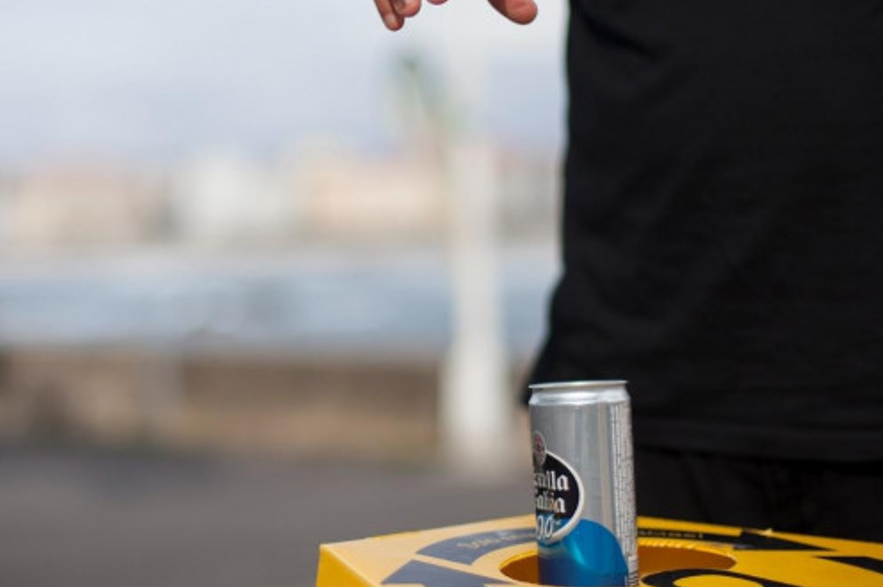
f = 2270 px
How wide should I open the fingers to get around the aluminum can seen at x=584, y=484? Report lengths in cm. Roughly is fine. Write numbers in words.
Six centimetres

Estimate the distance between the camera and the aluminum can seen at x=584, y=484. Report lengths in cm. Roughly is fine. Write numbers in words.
One hundred thirty-five centimetres

